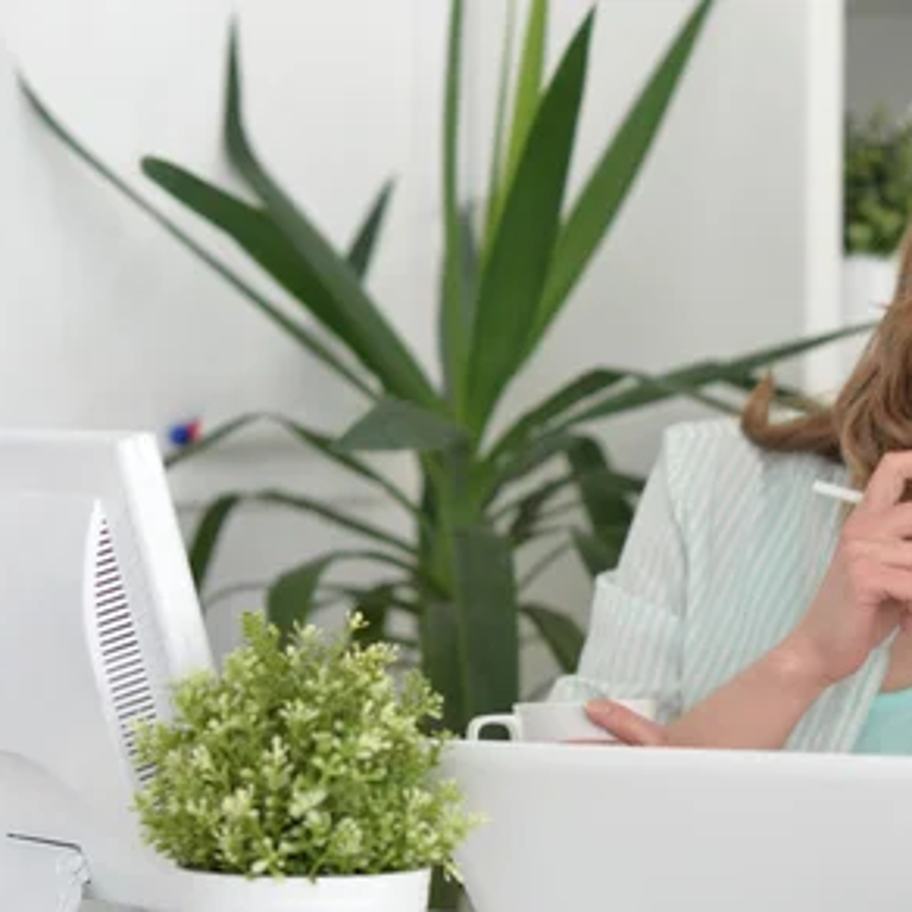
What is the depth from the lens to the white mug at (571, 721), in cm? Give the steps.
Opposite edges: (468, 723), (650, 721)
Actual size across the view ≈ 9.7 cm
Size in the image = sqrt((650 - 468)^2 + (723 - 721)^2) = 182 px
Focal length ≈ 4050 px
Depth = focal length * actual size / size in the image = 4050 * 9.7 / 182 = 215.9 cm
